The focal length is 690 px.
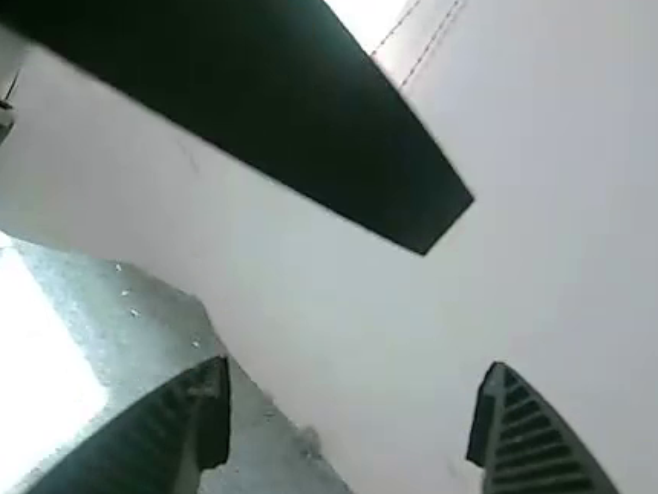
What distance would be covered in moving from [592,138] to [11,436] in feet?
1.55

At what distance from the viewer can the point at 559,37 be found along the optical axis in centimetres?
61.0

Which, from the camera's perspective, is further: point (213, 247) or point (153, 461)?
point (213, 247)

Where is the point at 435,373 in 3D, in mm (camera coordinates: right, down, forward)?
(88, 105, 577)

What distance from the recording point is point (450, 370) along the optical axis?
1.869 ft

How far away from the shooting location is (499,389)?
0.11 m

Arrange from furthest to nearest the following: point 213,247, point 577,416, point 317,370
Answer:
point 213,247 > point 317,370 > point 577,416

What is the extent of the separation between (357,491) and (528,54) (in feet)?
1.35

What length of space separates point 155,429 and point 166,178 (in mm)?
842

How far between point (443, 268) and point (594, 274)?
12.7 cm

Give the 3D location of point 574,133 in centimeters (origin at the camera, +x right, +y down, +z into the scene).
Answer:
(20.0, -9.2, 57.1)

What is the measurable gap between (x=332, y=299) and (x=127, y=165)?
46.0 cm

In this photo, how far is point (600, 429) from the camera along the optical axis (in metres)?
0.49

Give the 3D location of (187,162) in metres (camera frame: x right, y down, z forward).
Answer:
(-0.187, -0.111, 0.900)

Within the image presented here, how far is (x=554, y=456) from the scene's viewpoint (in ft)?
0.31

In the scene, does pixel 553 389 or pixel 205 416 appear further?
pixel 553 389

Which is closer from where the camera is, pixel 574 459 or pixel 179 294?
pixel 574 459

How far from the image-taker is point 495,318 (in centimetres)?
56.1

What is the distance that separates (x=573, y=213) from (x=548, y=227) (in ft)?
0.07

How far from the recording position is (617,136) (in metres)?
0.55

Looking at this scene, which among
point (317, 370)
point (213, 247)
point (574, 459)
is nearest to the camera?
point (574, 459)

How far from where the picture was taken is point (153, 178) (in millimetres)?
932

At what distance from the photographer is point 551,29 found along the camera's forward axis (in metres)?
0.62
